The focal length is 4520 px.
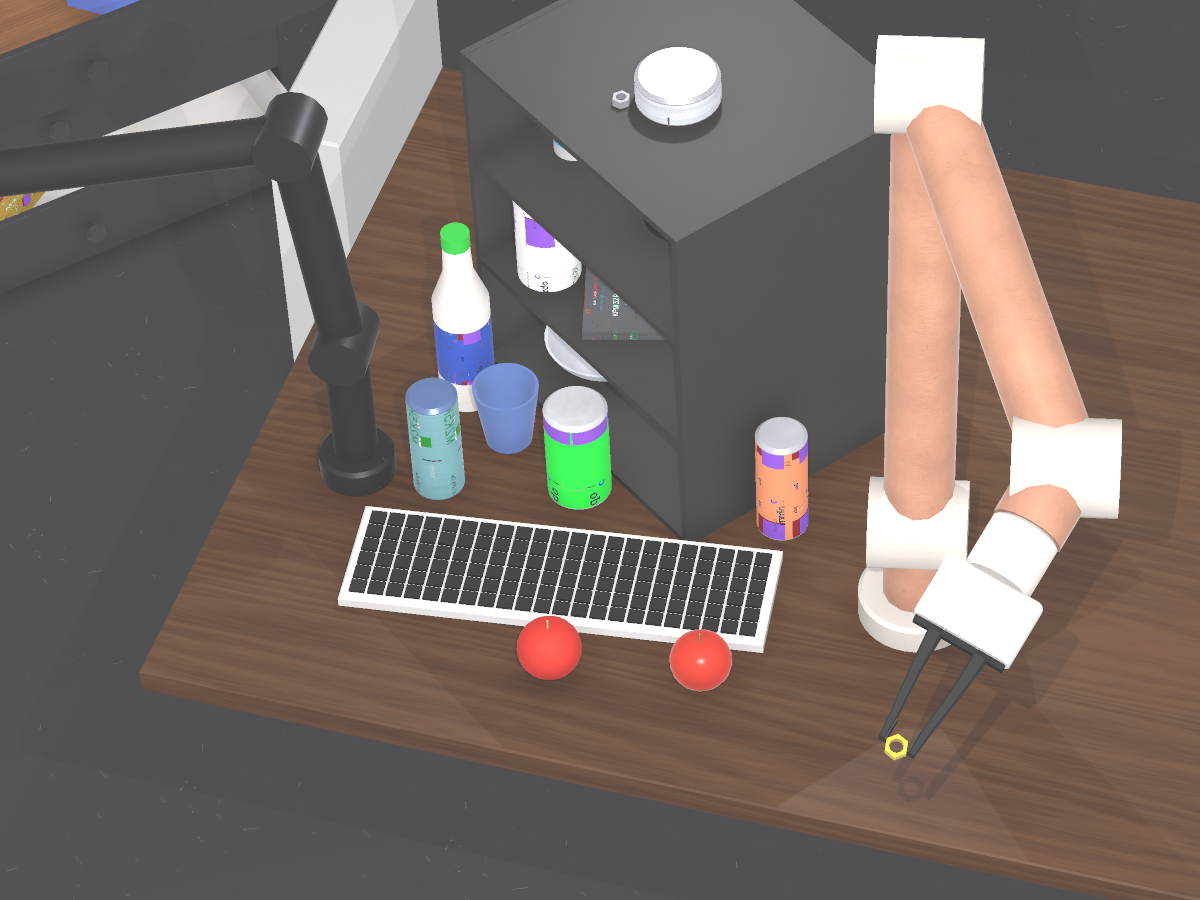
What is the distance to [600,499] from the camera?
464.2 centimetres

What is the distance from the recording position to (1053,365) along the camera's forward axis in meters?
4.06

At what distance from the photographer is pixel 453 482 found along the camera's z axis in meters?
4.65

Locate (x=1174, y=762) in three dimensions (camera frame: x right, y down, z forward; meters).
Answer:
(0.557, 0.303, 4.382)

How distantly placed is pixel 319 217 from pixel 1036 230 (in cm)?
89.6

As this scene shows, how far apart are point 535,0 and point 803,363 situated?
2219 mm

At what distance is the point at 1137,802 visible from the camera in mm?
4350

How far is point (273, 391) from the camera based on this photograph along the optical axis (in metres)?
6.12

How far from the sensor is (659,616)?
14.820 feet

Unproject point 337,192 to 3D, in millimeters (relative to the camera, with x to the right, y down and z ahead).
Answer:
(-339, -332, 5834)

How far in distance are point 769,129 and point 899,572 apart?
0.45 metres

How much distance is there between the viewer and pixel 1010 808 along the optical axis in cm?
435.0

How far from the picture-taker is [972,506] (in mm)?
4628

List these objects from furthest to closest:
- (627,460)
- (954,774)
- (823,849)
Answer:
(823,849) → (627,460) → (954,774)

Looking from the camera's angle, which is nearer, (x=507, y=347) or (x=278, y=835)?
(x=507, y=347)

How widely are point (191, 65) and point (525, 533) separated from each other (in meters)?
1.87

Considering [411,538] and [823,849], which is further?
[823,849]

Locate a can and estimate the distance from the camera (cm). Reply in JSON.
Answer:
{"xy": [435, 438], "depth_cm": 459.2}
